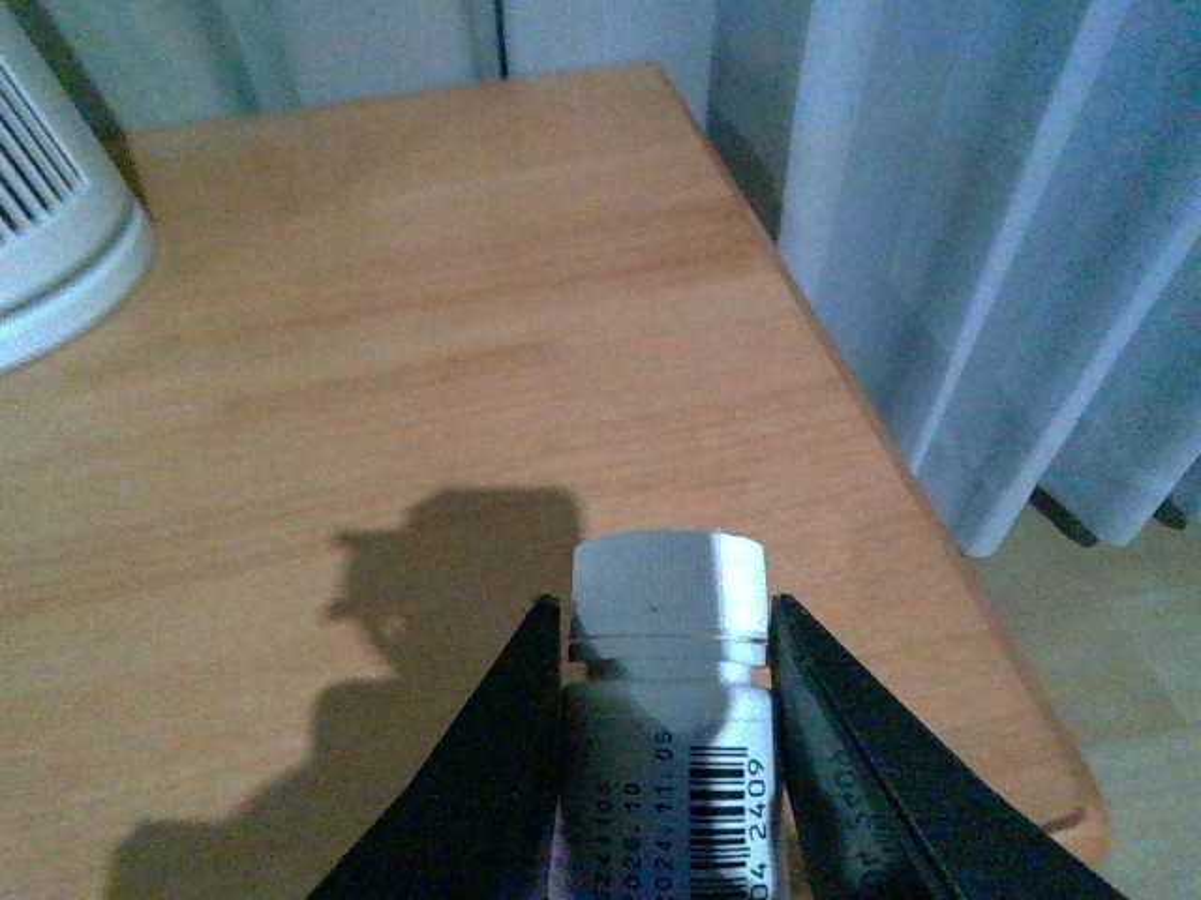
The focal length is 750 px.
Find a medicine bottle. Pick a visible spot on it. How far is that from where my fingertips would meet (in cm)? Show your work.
Where the fingertips would meet: at (659, 626), depth: about 10.0 cm
Medicine bottle: at (668, 801), depth: about 7.9 cm
Forward = object depth - fingertip depth = 7.9 - 10.0 = -2.1 cm
Right of the fingertips: about -0.1 cm
Down from the fingertips: about 1.4 cm
Distance = sqrt(forward^2 + right^2 + down^2) = sqrt((-2.1)^2 + (-0.1)^2 + 1.4^2) = 2.5 cm
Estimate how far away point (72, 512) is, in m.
0.220
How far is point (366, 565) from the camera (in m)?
0.204
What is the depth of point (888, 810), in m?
0.067
